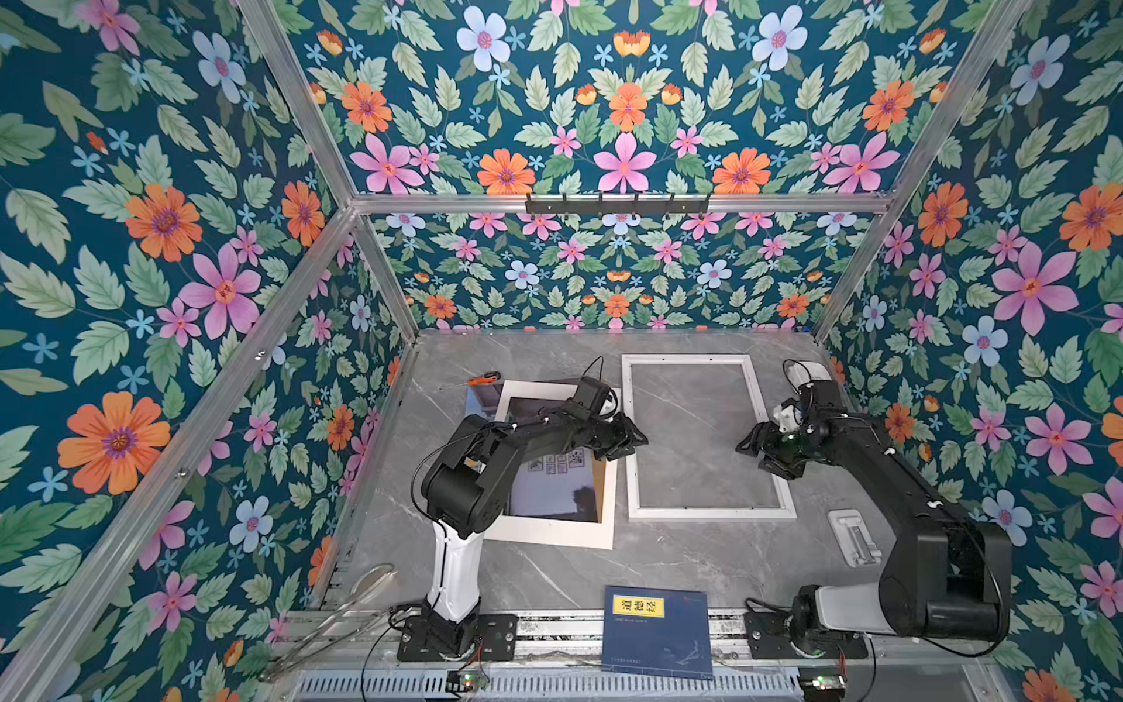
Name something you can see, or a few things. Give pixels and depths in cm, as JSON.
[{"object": "orange handled screwdriver", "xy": [489, 377], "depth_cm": 109.8}, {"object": "blue booklet", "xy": [648, 630], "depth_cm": 75.4}]
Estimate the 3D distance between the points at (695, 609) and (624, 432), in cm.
34.0
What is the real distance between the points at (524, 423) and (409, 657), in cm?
47.3
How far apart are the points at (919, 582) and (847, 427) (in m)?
0.223
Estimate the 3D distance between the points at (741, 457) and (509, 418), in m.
0.550
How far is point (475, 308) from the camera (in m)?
1.196
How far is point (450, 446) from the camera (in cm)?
55.3
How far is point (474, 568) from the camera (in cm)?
62.5
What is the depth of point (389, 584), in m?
0.815
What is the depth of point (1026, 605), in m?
0.678
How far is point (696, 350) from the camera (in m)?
1.183
